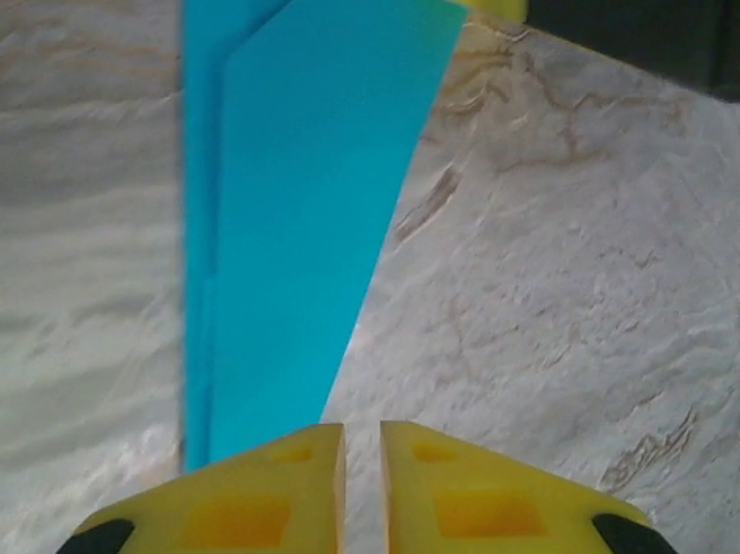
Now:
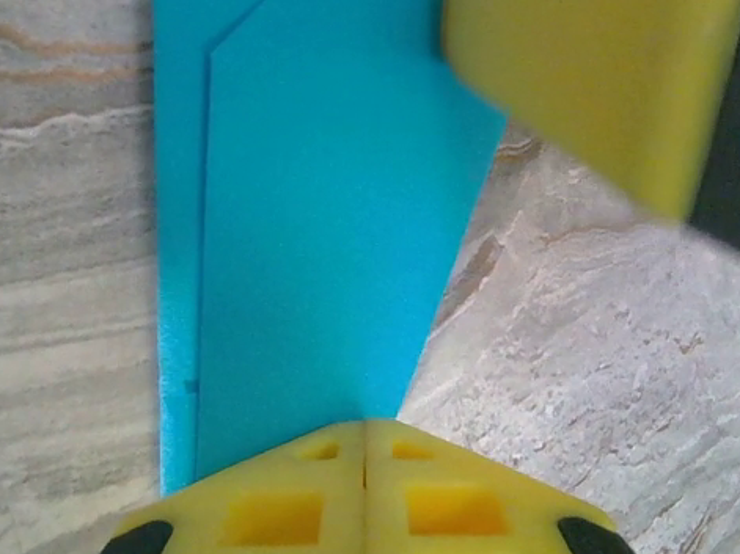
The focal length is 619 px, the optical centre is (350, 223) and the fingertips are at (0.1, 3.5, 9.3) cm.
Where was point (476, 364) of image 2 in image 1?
[451, 258]
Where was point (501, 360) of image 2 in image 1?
[471, 257]
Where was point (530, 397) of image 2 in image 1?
[499, 288]
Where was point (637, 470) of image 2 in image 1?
[609, 361]
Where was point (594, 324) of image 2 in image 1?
[549, 236]
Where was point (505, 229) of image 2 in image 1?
[462, 162]
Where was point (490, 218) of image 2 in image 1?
[449, 154]
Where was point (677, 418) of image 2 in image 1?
[644, 322]
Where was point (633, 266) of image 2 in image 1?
[579, 193]
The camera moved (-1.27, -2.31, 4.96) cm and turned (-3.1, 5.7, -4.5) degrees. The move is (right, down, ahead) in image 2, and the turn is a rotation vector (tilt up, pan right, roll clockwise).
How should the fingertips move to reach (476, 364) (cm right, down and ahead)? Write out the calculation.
Match in image 1: (451, 258)
Lens distortion: small
Corrected for the turn = (451, 258) rotated by (3.1, -5.7, 4.5) degrees = (387, 230)
Disparity in y = 230 - 364 = -134 px
Pixels from centre = 230 - 223 = 7 px
Depth = (focal length * move down - pixels from centre * move ahead) / disparity = (619 * (-2.31) - 7 * 4.96) / (-134) = (-1429.89 - 34.72) / (-134) = -1464.61 / (-134) = 10.9 cm
Right of the camera = (x - centre x) * depth / focal length = (476 - 350) * 10.9 / 619 = 2.2 cm
Down from the camera = (y - centre y) * depth / focal length = (364 - 223) * 10.9 / 619 = 2.5 cm
Offset = (right, down, depth) - fingertips = (2.2, 2.5, 10.9) - (0.1, 3.5, 9.3) = (2.1, -1.0, 1.6) cm
If I closed now, would that point be between the fingertips? no
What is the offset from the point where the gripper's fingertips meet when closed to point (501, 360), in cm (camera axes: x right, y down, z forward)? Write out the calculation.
Match in image 1: (471, 257)
Lens distortion: small
Corrected for the turn = (471, 257) rotated by (3.1, -5.7, 4.5) degrees = (406, 230)
Disparity in y = 230 - 360 = -130 px
Pixels from centre = 230 - 223 = 7 px
Depth = (focal length * move down - pixels from centre * move ahead) / disparity = (619 * (-2.31) - 7 * 4.96) / (-130) = (-1429.89 - 34.72) / (-130) = -1464.61 / (-130) = 11.3 cm
Right of the camera = (x - centre x) * depth / focal length = (501 - 350) * 11.3 / 619 = 2.8 cm
Down from the camera = (y - centre y) * depth / focal length = (360 - 223) * 11.3 / 619 = 2.5 cm
Offset = (right, down, depth) - fingertips = (2.8, 2.5, 11.3) - (0.1, 3.5, 9.3) = (2.7, -1.0, 2.0) cm
If I closed now, would that point be between the fingertips? no
